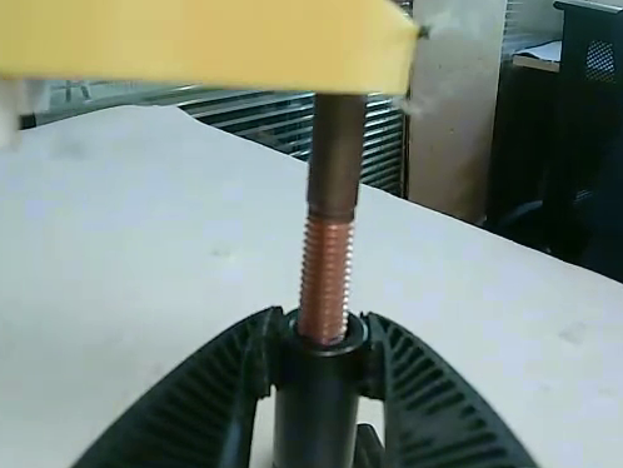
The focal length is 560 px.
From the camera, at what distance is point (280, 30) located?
78 mm

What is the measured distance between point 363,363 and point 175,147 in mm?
537

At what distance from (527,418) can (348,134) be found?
0.819 feet

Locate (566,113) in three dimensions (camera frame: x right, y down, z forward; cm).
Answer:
(34.0, -16.1, 74.4)

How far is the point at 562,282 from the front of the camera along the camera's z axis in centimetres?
42.8

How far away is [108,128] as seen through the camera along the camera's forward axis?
0.655 m

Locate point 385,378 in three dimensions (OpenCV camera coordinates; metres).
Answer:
(0.014, 0.028, 0.109)

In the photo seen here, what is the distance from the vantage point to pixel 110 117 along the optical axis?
2.259ft

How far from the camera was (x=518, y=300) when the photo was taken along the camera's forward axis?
400mm

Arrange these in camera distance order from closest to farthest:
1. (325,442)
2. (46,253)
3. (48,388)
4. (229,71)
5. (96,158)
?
(229,71) → (325,442) → (48,388) → (46,253) → (96,158)

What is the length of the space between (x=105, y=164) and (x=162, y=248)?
17.9 centimetres

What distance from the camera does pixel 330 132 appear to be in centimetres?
10.9

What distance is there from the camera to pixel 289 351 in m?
0.124

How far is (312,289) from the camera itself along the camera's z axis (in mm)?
122

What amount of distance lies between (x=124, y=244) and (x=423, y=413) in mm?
376

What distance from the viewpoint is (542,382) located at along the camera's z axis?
0.326 m

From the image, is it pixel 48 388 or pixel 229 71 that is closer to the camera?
pixel 229 71

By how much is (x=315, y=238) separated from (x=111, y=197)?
1.391 feet

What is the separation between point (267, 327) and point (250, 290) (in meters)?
0.264

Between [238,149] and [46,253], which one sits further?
[238,149]

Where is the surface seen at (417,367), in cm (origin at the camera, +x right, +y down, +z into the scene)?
(2.1, 2.6, 11.0)

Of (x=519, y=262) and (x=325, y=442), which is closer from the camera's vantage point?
(x=325, y=442)

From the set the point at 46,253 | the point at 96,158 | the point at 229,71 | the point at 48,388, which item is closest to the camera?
the point at 229,71
